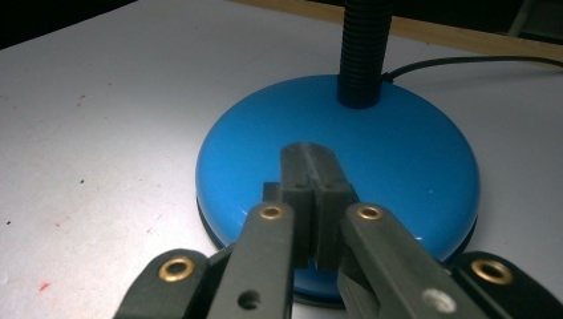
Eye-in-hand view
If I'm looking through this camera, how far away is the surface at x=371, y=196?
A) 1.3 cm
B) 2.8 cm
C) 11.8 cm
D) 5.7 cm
C
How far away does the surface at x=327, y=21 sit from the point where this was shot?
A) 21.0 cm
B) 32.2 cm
B
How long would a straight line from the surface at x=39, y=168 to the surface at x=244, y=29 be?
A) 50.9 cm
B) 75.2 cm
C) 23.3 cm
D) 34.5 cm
C
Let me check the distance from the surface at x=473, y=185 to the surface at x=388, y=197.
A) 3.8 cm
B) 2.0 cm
A
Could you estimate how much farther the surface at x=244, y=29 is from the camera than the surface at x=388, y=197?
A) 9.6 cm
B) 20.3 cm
B
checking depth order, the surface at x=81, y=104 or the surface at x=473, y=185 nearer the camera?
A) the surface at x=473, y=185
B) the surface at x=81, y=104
A
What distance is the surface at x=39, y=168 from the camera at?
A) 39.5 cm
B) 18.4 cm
B
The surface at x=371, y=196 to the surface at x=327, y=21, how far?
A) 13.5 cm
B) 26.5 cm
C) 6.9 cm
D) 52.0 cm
B
